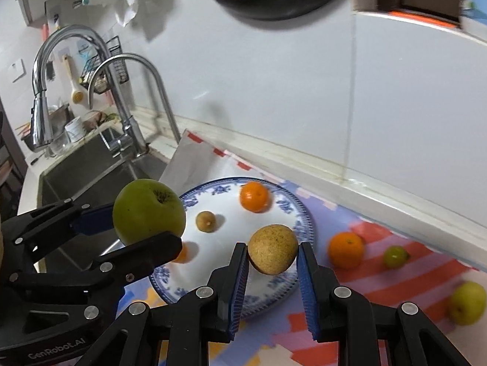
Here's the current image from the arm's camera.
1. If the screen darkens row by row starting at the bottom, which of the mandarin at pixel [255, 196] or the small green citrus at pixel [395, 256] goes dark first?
the small green citrus
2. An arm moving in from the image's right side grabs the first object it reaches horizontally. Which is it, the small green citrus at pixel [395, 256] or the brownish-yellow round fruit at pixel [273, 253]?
the small green citrus
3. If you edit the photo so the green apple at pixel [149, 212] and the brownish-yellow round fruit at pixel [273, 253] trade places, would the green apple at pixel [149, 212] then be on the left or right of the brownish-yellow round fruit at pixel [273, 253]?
right
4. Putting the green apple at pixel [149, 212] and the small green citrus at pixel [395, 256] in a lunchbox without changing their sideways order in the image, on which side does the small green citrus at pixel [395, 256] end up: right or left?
right
